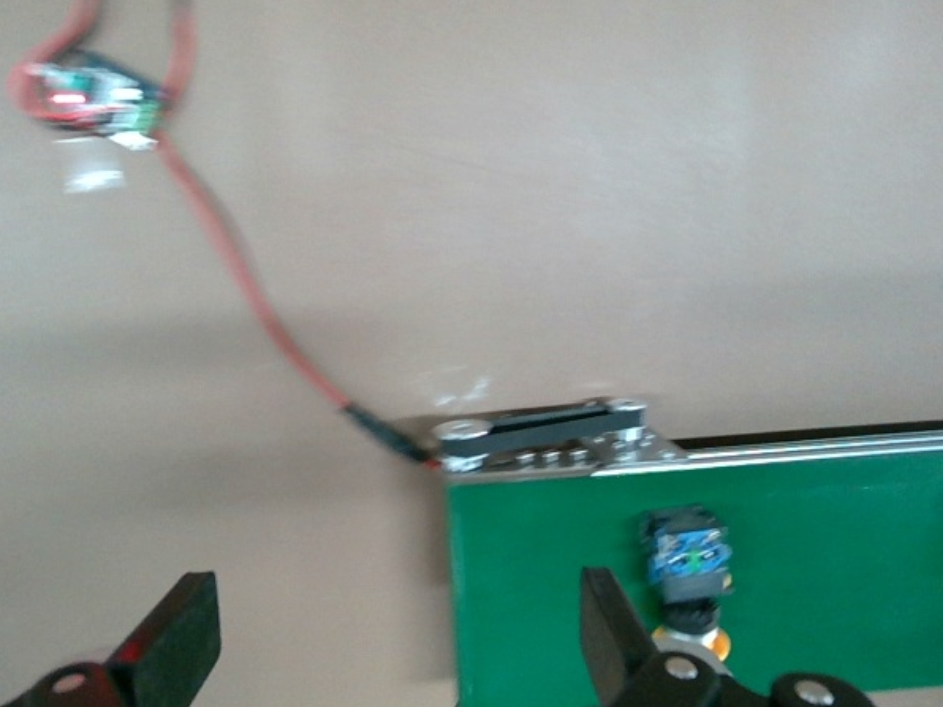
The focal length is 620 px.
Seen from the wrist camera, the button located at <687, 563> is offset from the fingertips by 14.1 cm to the right.
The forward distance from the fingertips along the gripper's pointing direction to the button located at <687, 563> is 15.7 cm.
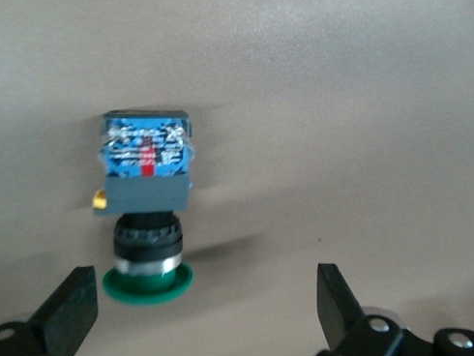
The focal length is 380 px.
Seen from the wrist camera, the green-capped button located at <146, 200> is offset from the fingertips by 2.4 cm to the left.
